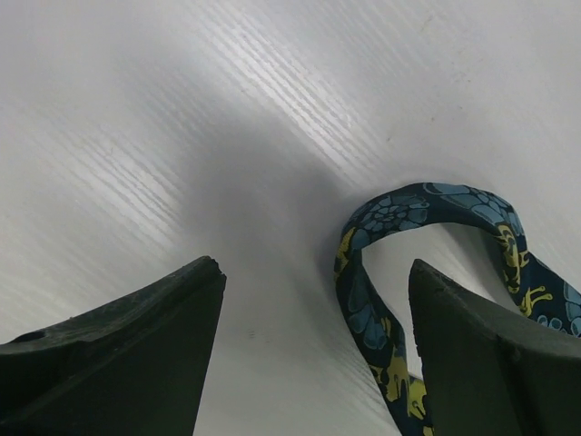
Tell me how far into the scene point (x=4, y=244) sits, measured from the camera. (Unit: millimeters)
165mm.

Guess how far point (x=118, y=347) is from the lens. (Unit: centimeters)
8.1cm.

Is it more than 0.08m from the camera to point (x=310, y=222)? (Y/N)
Y.

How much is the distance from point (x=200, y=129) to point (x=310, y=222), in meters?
0.059m.

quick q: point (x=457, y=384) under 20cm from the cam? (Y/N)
Y.

